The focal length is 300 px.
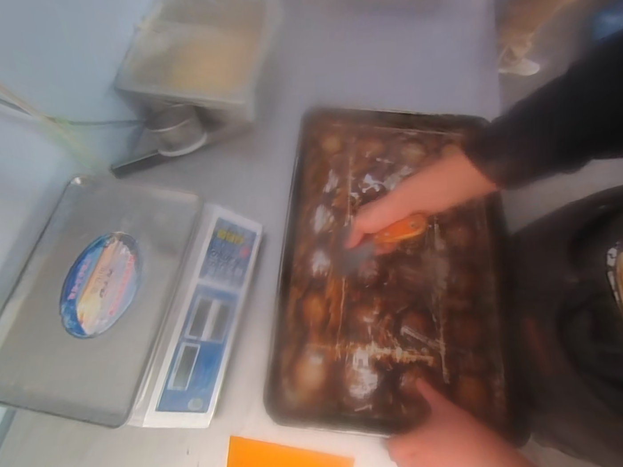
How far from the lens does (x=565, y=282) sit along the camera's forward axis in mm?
369

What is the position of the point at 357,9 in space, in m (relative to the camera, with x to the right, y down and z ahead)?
(0.166, -0.813, 1.082)

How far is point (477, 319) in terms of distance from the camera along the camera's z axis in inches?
20.93

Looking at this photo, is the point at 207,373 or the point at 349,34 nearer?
the point at 207,373

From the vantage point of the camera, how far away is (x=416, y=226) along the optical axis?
0.444 meters

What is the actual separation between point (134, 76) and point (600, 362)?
82.5 cm

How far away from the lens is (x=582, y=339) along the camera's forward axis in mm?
336

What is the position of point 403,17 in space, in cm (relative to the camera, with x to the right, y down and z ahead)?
(36.2, -84.8, 116.9)

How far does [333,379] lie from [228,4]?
84.5 centimetres

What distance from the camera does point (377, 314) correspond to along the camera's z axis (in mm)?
531

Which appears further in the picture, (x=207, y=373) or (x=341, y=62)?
(x=341, y=62)

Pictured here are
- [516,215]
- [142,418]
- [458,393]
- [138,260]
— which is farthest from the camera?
[516,215]

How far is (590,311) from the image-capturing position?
0.332 metres

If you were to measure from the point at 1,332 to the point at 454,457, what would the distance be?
0.659m

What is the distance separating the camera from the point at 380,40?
1243 mm

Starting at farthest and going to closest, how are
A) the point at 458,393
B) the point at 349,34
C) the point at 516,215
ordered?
the point at 349,34
the point at 516,215
the point at 458,393

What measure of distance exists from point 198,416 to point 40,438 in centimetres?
21.7

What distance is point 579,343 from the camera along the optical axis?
1.113 feet

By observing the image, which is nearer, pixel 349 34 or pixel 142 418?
pixel 142 418

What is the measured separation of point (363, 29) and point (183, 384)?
1.325 m

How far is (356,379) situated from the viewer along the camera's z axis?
19.57 inches

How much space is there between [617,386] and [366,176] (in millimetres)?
471

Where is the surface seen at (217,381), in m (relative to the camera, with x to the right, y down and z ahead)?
(-0.147, 0.231, 0.464)
